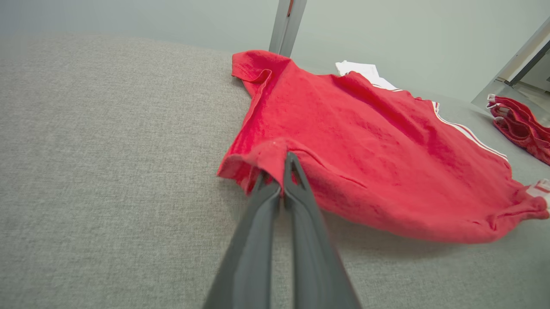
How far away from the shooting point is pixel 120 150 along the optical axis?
172 mm

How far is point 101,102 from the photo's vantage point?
0.671 feet

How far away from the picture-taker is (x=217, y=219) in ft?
0.505

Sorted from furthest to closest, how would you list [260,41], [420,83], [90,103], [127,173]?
[420,83]
[260,41]
[90,103]
[127,173]

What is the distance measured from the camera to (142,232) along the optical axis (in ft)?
0.447

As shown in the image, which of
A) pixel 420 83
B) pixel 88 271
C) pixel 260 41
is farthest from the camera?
pixel 420 83

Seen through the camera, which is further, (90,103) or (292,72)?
(292,72)

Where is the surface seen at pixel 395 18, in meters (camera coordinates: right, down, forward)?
(0.396, -0.421, 0.665)

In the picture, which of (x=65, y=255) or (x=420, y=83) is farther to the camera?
(x=420, y=83)

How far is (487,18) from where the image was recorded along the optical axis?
0.702 m

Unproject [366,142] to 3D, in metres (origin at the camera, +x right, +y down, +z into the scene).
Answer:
(0.113, -0.006, 0.255)

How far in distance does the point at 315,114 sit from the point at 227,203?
0.152 metres

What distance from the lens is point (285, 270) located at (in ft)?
0.476

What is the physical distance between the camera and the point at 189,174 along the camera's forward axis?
172 mm

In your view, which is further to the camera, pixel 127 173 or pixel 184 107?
pixel 184 107

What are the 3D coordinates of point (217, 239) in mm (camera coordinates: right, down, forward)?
(-40, 64, 145)

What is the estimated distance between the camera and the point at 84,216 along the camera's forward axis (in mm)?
133

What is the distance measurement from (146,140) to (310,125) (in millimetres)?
168

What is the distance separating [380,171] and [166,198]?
0.213 meters

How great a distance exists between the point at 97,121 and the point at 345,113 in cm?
27.9

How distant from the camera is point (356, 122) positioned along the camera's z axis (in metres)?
0.282

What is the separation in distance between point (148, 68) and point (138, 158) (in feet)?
0.501

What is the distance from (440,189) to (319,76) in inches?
9.10
